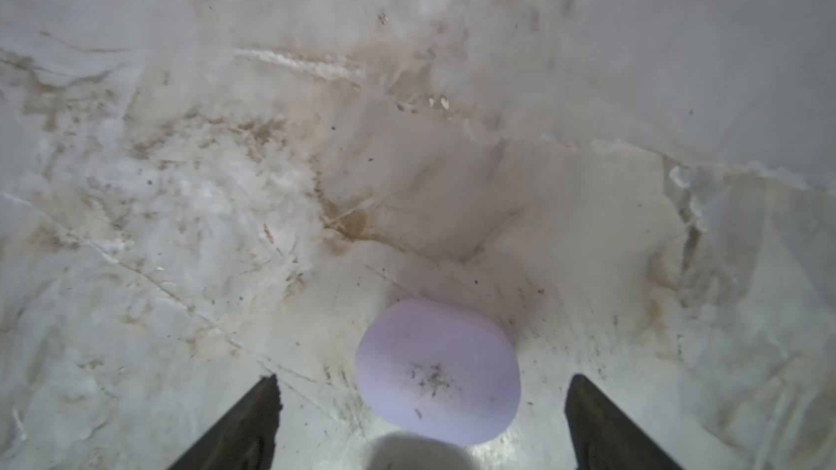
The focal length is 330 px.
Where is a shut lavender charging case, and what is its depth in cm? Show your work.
Pixel: (436, 372)
Opposite edges: (358, 347), (520, 394)
Span in the image = √((520 - 358)² + (394 - 347)²) = 169 px
True span ≈ 5.7 cm
Depth = focal length × true span / span in the image = 330 × 5.7 / 169 = 11.1 cm
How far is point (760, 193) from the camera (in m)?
0.121
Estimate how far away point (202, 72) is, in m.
0.165
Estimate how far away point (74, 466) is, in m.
0.173
